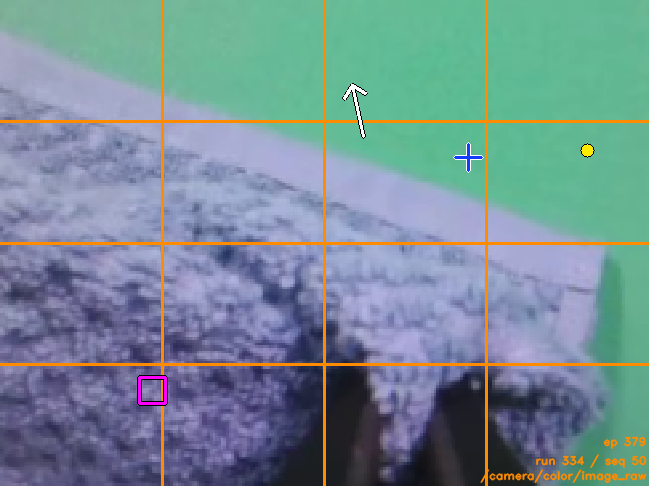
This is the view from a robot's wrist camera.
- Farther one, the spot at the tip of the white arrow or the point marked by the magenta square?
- The spot at the tip of the white arrow is deeper.
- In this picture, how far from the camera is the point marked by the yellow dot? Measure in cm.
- I'd say 19.8 cm.
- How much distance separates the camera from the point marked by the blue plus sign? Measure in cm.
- Its depth is about 19.8 cm.
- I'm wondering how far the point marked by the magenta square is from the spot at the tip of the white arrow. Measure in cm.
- I get 8.9 cm.
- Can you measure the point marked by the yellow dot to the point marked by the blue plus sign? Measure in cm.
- Best guess: 2.9 cm.
